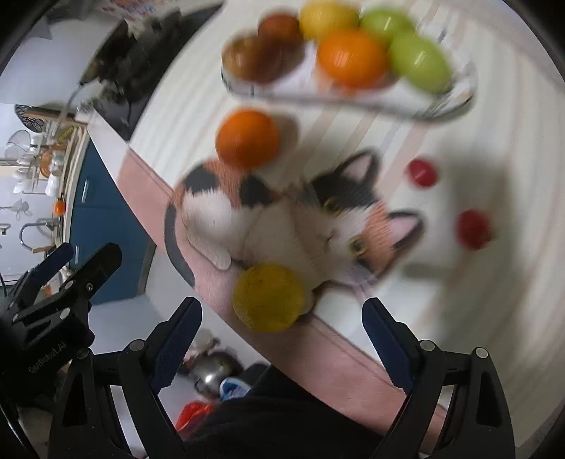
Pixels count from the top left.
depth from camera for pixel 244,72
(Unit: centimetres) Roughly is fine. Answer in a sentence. Its depth is about 17 cm.
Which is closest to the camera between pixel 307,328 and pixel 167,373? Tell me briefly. Pixel 167,373.
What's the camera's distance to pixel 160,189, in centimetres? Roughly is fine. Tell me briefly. Looks like 29 cm.
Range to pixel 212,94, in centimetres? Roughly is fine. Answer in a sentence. It's about 24 cm away.
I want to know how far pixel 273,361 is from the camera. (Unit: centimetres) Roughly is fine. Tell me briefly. Somewhere near 21 cm.
